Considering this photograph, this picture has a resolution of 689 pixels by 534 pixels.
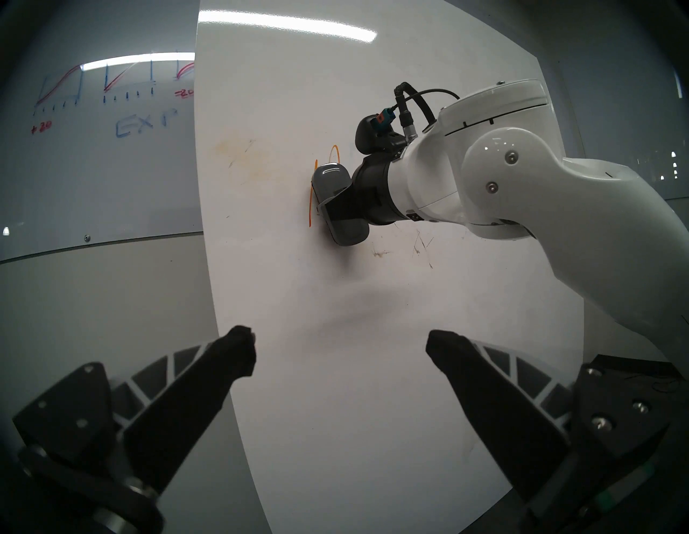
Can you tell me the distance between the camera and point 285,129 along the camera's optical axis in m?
0.387

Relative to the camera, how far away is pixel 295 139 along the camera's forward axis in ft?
1.295

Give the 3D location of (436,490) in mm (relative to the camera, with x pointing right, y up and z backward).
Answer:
(210, -503, -504)

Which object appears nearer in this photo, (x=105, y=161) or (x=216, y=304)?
(x=216, y=304)

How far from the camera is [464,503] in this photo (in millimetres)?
547

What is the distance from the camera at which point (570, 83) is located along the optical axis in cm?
149.2

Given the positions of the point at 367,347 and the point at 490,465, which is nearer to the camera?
the point at 367,347

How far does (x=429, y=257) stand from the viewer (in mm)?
507

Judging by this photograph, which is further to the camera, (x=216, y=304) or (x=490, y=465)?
(x=490, y=465)

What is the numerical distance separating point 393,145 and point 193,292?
535mm

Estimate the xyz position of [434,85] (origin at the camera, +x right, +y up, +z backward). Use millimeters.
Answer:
(204, 398, -531)

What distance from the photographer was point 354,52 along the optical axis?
44.4 cm

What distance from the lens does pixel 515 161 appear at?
0.457 ft

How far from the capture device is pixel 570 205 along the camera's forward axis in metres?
0.124

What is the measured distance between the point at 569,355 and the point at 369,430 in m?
0.823

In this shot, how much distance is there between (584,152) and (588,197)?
2.385 meters

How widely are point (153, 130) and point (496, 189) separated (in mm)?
707

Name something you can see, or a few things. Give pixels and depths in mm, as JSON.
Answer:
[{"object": "eraser", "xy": [329, 180], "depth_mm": 377}, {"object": "orange strokes", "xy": [311, 208], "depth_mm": 403}]
